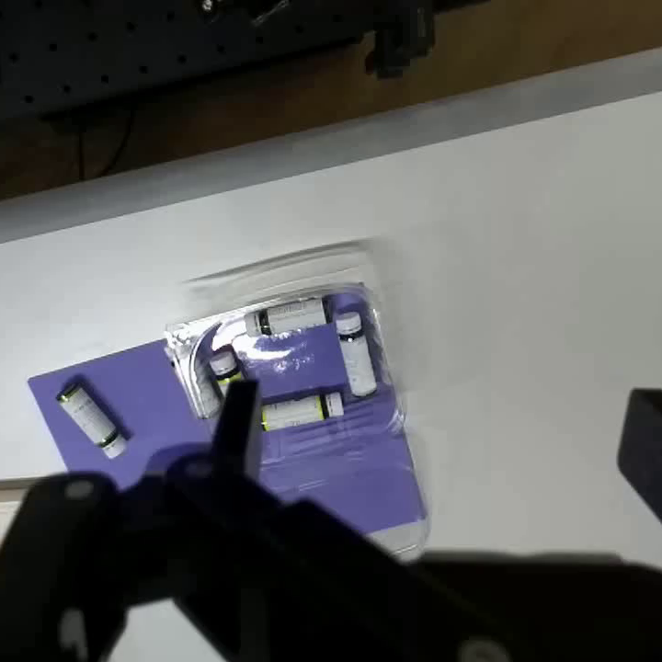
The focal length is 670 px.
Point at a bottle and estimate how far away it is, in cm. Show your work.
Position in the image: (296, 315)
Edges: (246, 326), (324, 309)
Span in the image = sqrt((324 - 246)^2 + (326 - 309)^2) = 80 px
True span: about 7.3 cm
Depth = focal length * true span / span in the image = 670 * 7.3 / 80 = 61.1 cm
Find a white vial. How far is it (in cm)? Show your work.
Position in the image: (348, 325)
Edges: (346, 312), (365, 396)
Span in the image = sqrt((365 - 346)^2 + (396 - 312)^2) = 86 px
True span: about 8.3 cm
Depth = focal length * true span / span in the image = 670 * 8.3 / 86 = 64.7 cm
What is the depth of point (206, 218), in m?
0.600
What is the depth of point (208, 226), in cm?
60.2
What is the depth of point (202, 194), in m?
0.595
